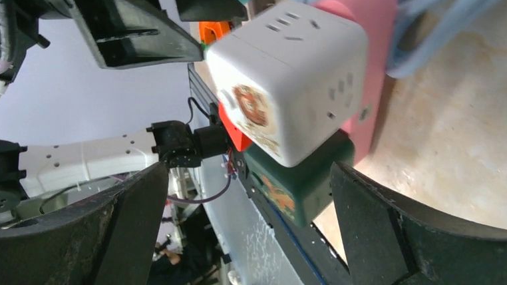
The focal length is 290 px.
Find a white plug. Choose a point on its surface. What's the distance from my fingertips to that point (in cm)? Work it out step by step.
Where the fingertips would meet: pixel (249, 167), depth ~ 14.9 cm
White plug: pixel (287, 63), depth ~ 12.1 cm
Ahead = object depth - fingertip depth = 12.1 - 14.9 = -2.8 cm
Right of the fingertips ~ 1.7 cm
Down from the fingertips ~ -4.7 cm
Distance = sqrt(ahead**2 + right**2 + down**2) = sqrt((-2.8)**2 + 1.7**2 + (-4.7)**2) = 5.7 cm
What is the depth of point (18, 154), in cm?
42.3
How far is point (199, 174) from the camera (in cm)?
100.3
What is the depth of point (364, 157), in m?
0.235
